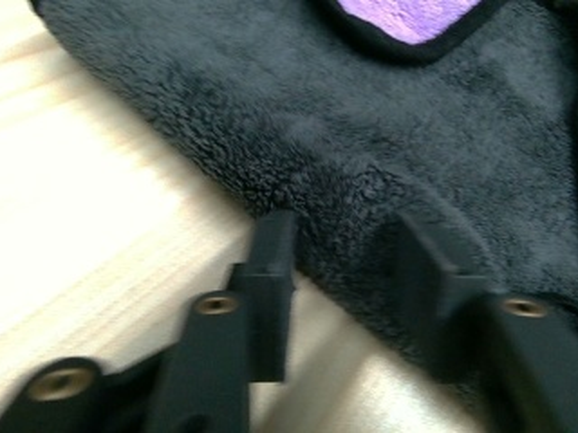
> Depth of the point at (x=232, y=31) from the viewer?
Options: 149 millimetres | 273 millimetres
149 millimetres
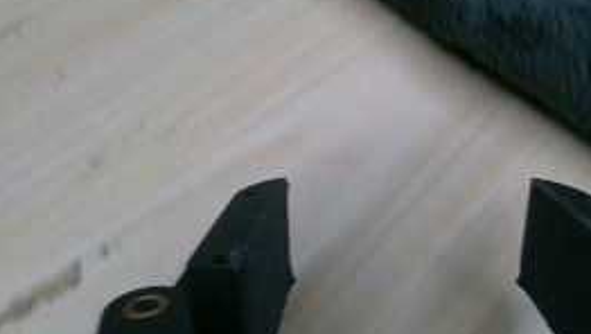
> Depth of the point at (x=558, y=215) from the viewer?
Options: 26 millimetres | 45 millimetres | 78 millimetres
78 millimetres
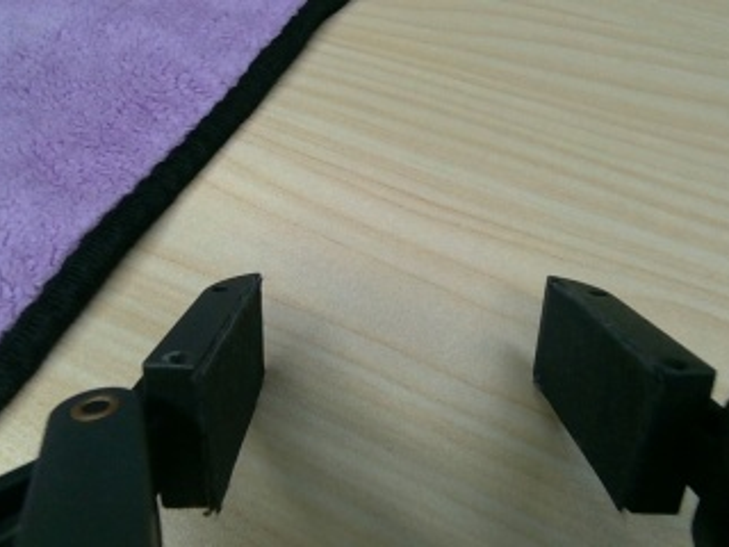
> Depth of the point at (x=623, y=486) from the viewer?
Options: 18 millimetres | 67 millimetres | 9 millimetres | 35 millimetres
67 millimetres
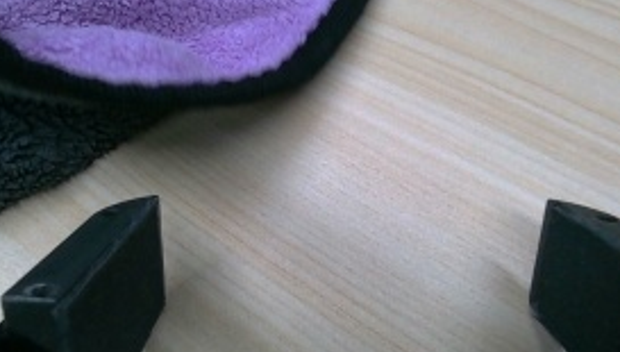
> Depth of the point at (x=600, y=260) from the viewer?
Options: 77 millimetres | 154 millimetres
77 millimetres
